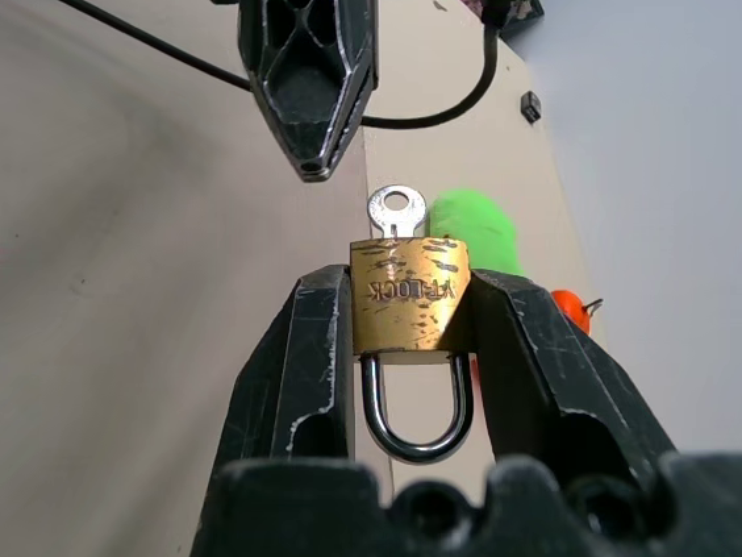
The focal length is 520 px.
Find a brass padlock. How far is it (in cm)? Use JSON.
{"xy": [409, 279], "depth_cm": 9.6}
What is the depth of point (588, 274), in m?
0.669
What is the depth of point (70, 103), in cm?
25.3
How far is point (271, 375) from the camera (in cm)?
6.6
